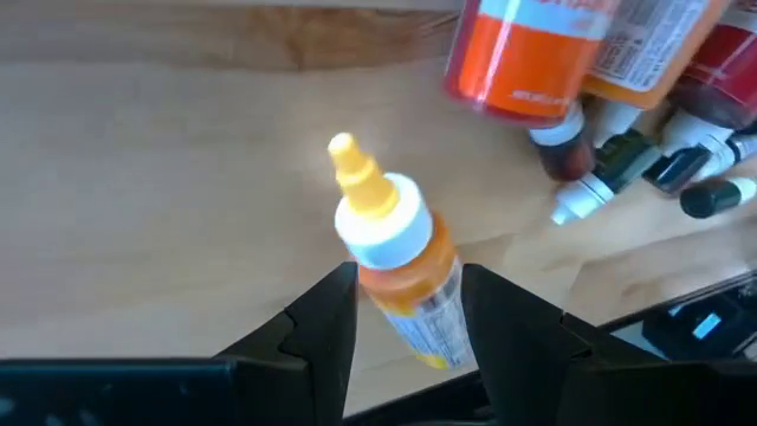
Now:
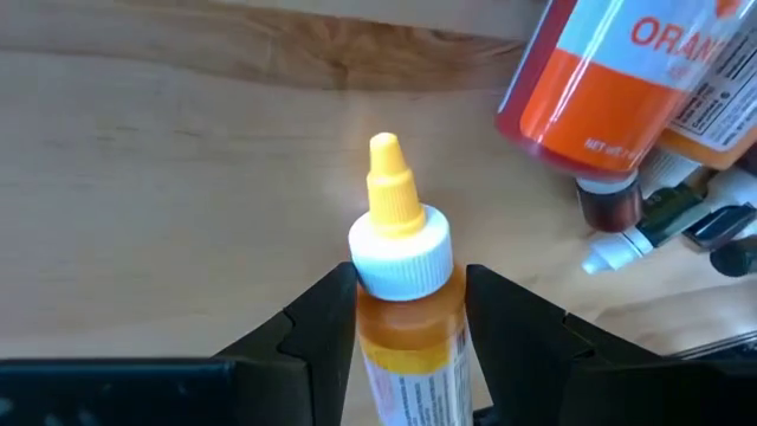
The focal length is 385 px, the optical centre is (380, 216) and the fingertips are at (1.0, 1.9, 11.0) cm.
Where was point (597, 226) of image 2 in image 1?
[555, 175]
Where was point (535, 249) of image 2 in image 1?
[504, 206]
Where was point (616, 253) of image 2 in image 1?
[581, 202]
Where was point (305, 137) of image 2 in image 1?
[275, 118]
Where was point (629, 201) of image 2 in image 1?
[581, 149]
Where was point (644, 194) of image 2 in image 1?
[596, 143]
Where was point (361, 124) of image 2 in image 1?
[324, 101]
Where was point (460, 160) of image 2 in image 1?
[420, 127]
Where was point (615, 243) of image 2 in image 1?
[578, 192]
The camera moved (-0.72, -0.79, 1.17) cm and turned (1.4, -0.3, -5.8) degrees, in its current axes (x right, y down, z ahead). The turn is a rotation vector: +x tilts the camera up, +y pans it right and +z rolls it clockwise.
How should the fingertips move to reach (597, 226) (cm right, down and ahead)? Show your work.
Match in image 1: (555, 175)
Lens distortion: small
Corrected for the turn = (555, 175) rotated by (-1.4, 0.3, 5.8) degrees = (560, 202)
Disparity in x = 560 - 597 = -37 px
Pixels from centre = 560 - 380 = 180 px
Depth = (focal length * move right - pixels from centre * move ahead) / disparity = (385 * (-0.72) - 180 * 1.17) / (-37) = (-277.2 - 210.6) / (-37) = -487.8 / (-37) = 13.2 cm
Right of the camera = (x - centre x) * depth / focal length = (597 - 380) * 13.2 / 385 = 7.4 cm
Down from the camera = (y - centre y) * depth / focal length = (226 - 216) * 13.2 / 385 = 0.3 cm
Offset = (right, down, depth) - fingertips = (7.4, 0.3, 13.2) - (1.0, 1.9, 11.0) = (6.4, -1.6, 2.2) cm
If I closed now, would that point be between the fingertips? no
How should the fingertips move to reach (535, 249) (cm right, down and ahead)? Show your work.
Match in image 1: (504, 206)
Lens distortion: small
Corrected for the turn = (504, 206) rotated by (-1.4, 0.3, 5.8) degrees = (506, 228)
Disparity in x = 506 - 535 = -29 px
Pixels from centre = 506 - 380 = 126 px
Depth = (focal length * move right - pixels from centre * move ahead) / disparity = (385 * (-0.72) - 126 * 1.17) / (-29) = (-277.2 - 147.42) / (-29) = -424.62 / (-29) = 14.6 cm
Right of the camera = (x - centre x) * depth / focal length = (535 - 380) * 14.6 / 385 = 5.9 cm
Down from the camera = (y - centre y) * depth / focal length = (249 - 216) * 14.6 / 385 = 1.3 cm
Offset = (right, down, depth) - fingertips = (5.9, 1.3, 14.6) - (1.0, 1.9, 11.0) = (4.9, -0.6, 3.6) cm
If I closed now, would that point be between the fingertips? no
